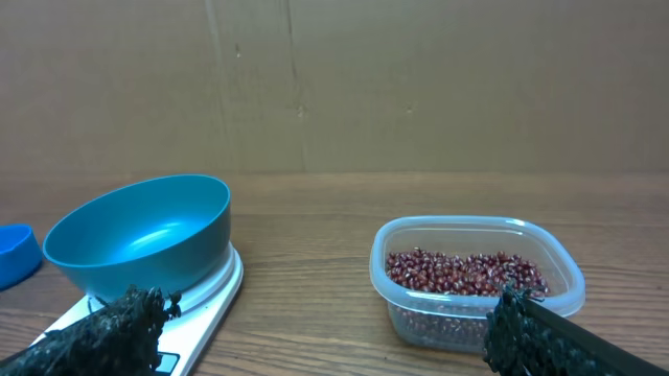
Which one is deeper in the image, the point at x=385, y=104 or the point at x=408, y=220? -> point at x=385, y=104
Distance of the point at x=385, y=104 relative to the point at x=408, y=220? Give it in m. -> 0.298
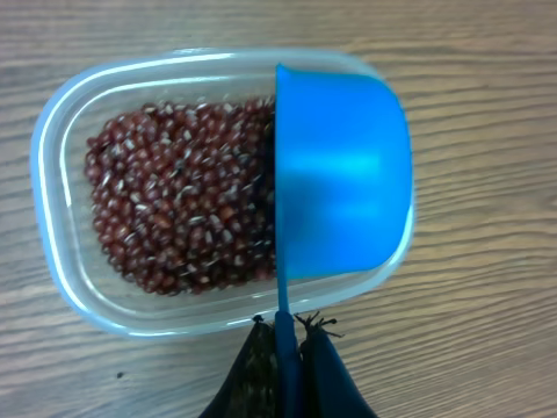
Which one is deeper in the image, the point at x=122, y=289 or the point at x=441, y=318? -> point at x=441, y=318
Distance of the point at x=441, y=318 relative to the point at x=122, y=289? Give it in m. -> 0.216
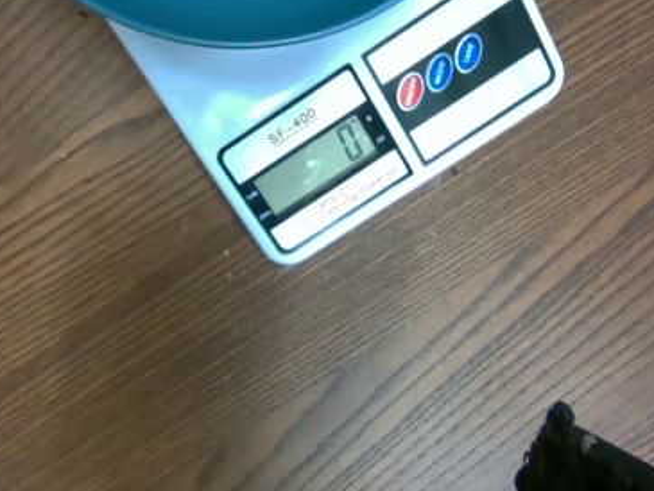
Which one is deeper in the image, the point at x=409, y=18 or the point at x=647, y=54? -> point at x=647, y=54
Distance of the point at x=352, y=434 relative to the point at x=58, y=120? Give it in m. -> 0.209
